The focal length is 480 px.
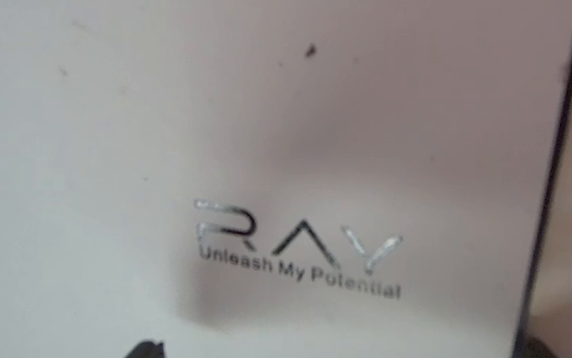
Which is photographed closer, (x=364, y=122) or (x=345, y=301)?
(x=364, y=122)

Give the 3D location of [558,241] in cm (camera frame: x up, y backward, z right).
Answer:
(-1.0, -8.3, 4.8)

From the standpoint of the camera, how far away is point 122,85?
0.09 m

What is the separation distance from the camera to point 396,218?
9.0 cm

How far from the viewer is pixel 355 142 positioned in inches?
3.34

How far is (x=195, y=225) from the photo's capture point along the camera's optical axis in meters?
0.11

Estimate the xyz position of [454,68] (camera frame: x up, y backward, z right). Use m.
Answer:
(0.017, -0.072, 0.027)

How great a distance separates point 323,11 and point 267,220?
0.139 feet

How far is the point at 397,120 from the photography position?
0.08m

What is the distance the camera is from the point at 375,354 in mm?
108

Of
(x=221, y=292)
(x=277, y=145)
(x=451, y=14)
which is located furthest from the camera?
(x=221, y=292)

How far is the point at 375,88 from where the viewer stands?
0.257 ft

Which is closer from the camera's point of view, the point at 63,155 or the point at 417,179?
the point at 417,179

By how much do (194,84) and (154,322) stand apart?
0.06 metres

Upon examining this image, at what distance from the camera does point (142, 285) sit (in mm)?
120

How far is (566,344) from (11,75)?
0.397ft

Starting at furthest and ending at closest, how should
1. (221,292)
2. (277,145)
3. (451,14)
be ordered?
(221,292) → (277,145) → (451,14)

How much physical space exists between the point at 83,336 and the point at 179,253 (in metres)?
0.04

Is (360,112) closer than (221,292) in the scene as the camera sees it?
Yes

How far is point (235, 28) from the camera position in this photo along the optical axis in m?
0.08

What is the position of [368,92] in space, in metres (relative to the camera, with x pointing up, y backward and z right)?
(0.014, -0.079, 0.014)

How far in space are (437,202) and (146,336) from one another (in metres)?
0.08
